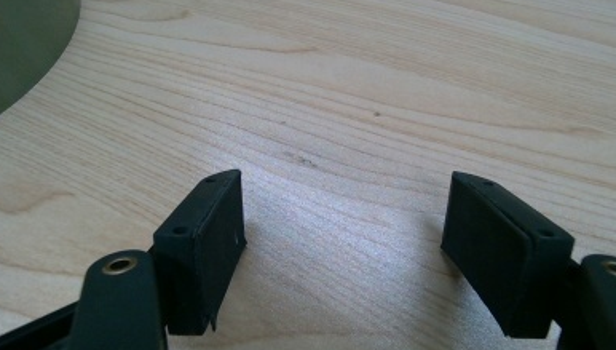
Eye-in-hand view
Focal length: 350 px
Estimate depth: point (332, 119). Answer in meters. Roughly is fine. Around 0.13 meters
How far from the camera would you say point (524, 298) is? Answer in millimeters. Around 65 millimeters
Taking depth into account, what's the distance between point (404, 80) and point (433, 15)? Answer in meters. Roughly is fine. Around 0.05 meters
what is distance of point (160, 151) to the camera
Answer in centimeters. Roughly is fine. Around 13 centimeters
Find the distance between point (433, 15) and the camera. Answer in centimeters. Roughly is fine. Around 16 centimeters
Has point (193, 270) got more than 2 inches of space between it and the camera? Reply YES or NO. YES
